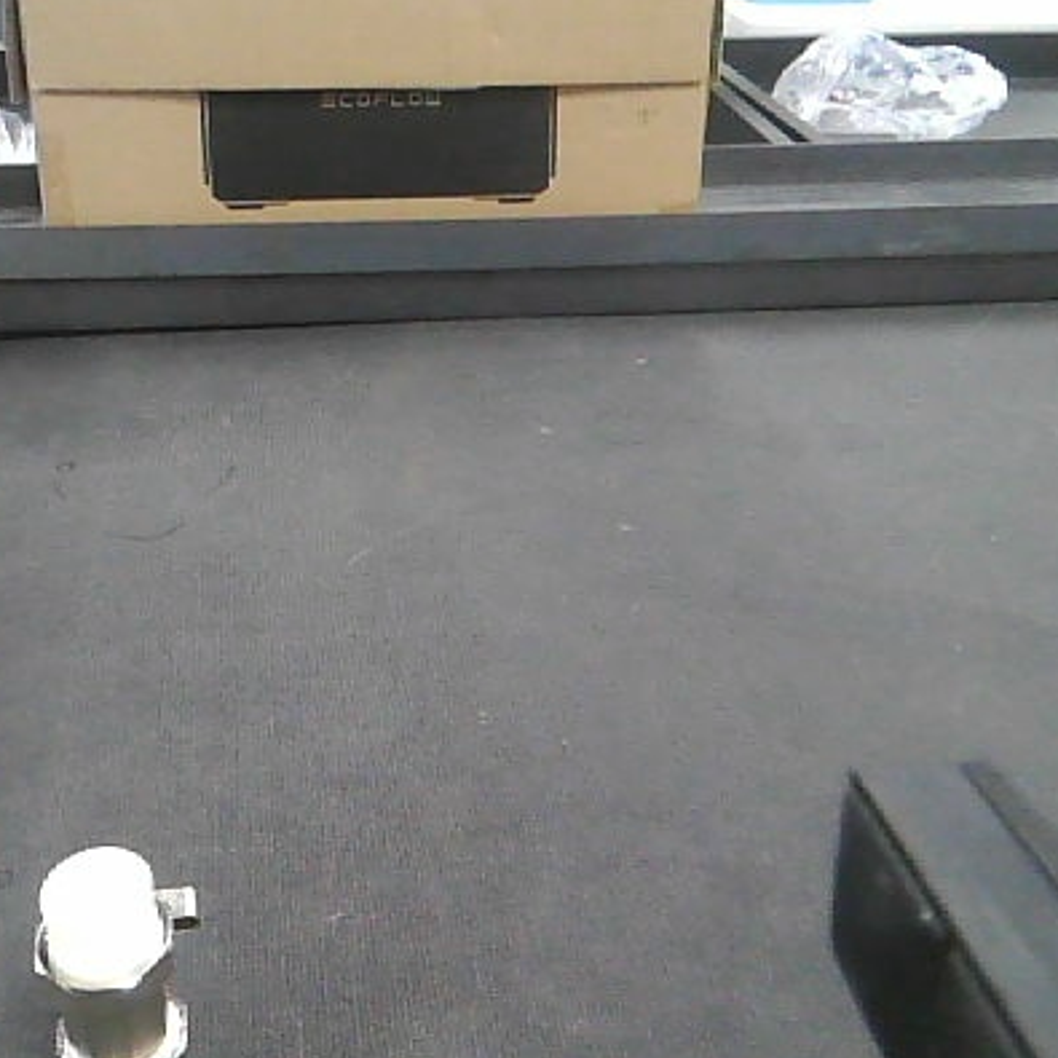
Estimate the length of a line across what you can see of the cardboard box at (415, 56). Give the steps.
Physical size ≈ 45.0 cm
Opposite edges: (25, 56), (711, 56)
Apparent size = 711 - 25 = 686 px
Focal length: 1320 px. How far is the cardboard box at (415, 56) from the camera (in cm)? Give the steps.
Distance from the camera = focal length * physical size / apparent size = 1320 * 45.0 / 686 = 86.6 cm
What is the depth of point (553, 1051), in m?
0.43
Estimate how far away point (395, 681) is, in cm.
59.5
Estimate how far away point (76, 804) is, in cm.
53.0
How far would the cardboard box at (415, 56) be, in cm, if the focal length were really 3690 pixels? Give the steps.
Distance from the camera = focal length * physical size / apparent size = 3690 * 45.0 / 686 = 242.1 cm
